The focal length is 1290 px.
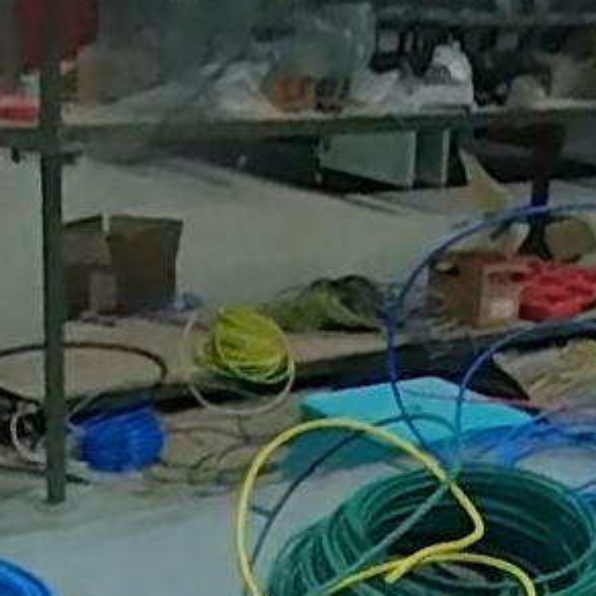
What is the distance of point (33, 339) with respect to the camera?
2.891 meters

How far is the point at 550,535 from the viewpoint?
0.822 metres

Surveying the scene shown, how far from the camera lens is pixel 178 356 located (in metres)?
2.977

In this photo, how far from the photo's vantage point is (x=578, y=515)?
809 mm

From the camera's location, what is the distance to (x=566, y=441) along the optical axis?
110.3 centimetres

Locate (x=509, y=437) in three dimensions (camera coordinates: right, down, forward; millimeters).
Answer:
(179, 119, 1081)

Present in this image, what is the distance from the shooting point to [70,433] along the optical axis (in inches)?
105.04

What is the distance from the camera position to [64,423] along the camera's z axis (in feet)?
8.749

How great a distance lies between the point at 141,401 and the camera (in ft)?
9.444

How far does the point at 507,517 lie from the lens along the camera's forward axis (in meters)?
0.815

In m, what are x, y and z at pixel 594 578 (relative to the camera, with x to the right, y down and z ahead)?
(0.170, 0.160, 0.719)
